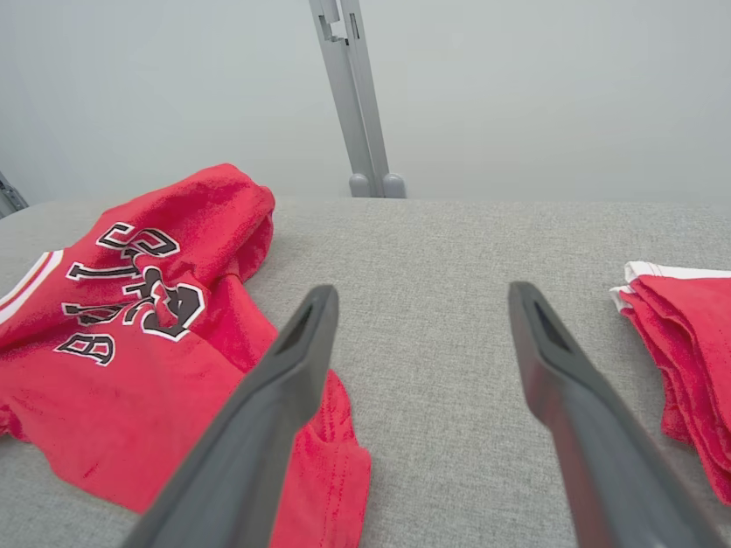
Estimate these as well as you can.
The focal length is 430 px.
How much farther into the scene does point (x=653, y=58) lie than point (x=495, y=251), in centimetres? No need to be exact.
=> roughly 17 cm
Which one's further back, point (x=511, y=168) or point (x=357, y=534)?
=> point (x=511, y=168)
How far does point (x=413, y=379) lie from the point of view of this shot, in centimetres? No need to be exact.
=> roughly 27 cm
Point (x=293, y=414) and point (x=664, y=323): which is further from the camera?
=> point (x=664, y=323)
